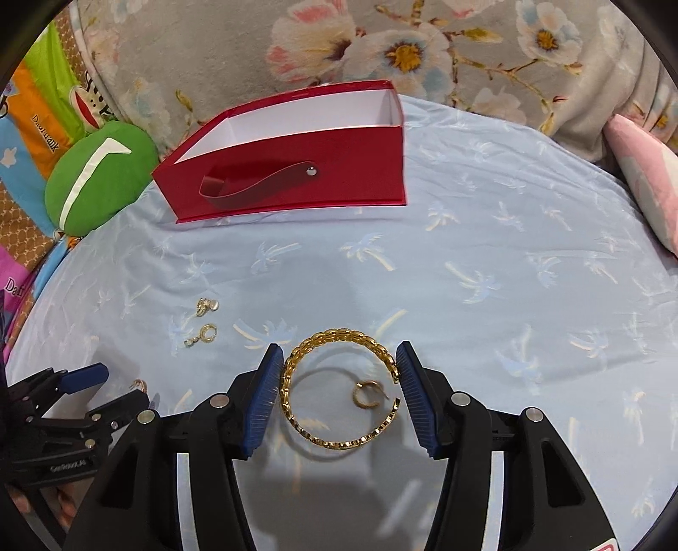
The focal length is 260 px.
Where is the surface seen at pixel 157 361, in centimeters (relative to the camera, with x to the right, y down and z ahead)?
(-15.2, 6.3, 17.3)

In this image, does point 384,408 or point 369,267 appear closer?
point 384,408

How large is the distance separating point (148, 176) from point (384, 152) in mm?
616

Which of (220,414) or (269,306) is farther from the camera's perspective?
(269,306)

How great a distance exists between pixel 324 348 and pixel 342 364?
0.056 feet

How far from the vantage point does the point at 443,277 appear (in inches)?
7.85

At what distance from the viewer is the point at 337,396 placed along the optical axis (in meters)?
0.147

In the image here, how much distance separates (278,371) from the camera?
112mm

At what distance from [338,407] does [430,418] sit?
8.6cm

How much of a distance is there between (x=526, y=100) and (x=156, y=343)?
0.704 m

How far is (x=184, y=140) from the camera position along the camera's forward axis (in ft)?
1.628

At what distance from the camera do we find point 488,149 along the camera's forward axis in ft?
1.100

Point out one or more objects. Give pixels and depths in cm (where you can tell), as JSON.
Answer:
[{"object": "small gold hoop earring", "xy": [367, 394]}, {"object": "open red box", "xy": [297, 170], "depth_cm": 25.1}, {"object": "gold chain bracelet", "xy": [339, 338]}, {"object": "blue palm-print cloth", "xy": [487, 263], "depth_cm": 20.4}]

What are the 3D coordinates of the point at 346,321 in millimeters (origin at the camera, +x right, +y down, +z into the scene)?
(4, 26, 183)

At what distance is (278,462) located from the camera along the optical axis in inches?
4.77

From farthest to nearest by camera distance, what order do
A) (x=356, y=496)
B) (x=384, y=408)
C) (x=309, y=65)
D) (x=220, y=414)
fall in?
(x=309, y=65), (x=384, y=408), (x=356, y=496), (x=220, y=414)

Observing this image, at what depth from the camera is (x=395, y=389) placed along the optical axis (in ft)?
0.477

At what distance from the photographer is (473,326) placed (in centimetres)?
16.6
